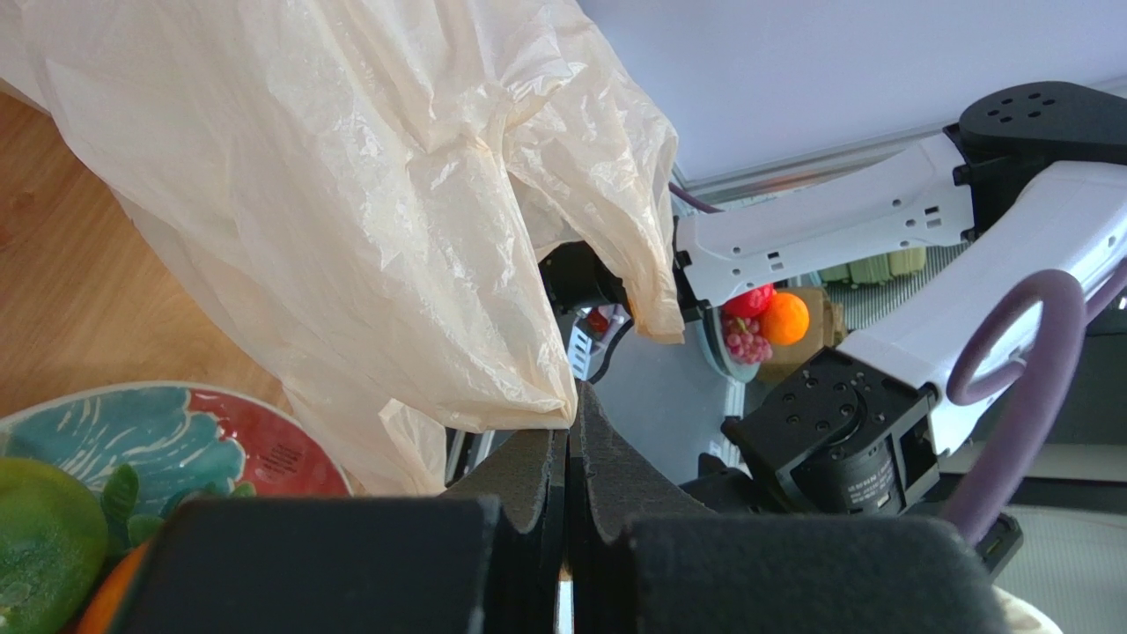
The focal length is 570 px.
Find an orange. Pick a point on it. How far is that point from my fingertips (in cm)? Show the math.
Where the fingertips would meet: pixel (568, 395), depth ≈ 14.9 cm
Orange: pixel (784, 320), depth ≈ 81.4 cm
Forward = object depth - fingertip depth = 81.4 - 14.9 = 66.5 cm
Right of the fingertips ≈ 30.5 cm
Down from the fingertips ≈ -2.2 cm
Total distance = √(forward² + right² + down²) = √(66.5² + 30.5² + (-2.2)²) = 73.2 cm
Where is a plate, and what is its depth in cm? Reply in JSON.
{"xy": [201, 438], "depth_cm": 28.0}
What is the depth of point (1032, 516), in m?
3.279
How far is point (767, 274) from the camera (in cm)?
42.7
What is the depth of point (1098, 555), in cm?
313.6
